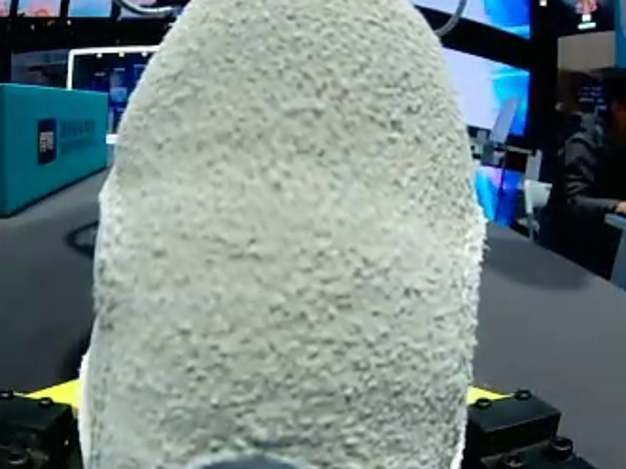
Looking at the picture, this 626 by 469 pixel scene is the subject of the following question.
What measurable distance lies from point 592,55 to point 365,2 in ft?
15.019

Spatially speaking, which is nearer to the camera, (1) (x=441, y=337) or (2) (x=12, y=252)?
(1) (x=441, y=337)

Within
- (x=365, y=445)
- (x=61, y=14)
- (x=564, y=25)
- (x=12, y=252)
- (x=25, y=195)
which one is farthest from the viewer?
(x=61, y=14)

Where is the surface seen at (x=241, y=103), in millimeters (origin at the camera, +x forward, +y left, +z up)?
(58, 11, 20)

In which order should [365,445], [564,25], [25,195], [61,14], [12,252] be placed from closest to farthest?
[365,445] < [12,252] < [25,195] < [564,25] < [61,14]

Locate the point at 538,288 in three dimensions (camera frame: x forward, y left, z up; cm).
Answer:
(29.5, -18.9, -4.5)

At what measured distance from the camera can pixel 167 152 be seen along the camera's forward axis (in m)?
0.058

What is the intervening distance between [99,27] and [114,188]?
5347mm

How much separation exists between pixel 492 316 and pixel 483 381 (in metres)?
0.079

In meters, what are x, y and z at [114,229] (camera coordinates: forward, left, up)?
(0.058, 0.031, 0.001)

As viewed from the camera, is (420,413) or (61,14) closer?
(420,413)

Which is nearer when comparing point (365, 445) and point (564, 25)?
point (365, 445)

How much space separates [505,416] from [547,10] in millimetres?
4883

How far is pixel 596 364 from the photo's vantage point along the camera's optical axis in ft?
0.603

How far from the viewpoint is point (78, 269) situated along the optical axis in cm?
24.3

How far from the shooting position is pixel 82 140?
1.733ft

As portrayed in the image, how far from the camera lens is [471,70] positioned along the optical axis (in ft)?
8.638

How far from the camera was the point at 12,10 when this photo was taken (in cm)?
329.5

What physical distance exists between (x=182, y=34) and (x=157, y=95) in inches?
0.47

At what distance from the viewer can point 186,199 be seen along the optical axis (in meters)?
0.057

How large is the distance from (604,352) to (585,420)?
8.3cm

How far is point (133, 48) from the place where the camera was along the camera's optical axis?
4140 millimetres

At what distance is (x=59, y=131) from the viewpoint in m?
0.443
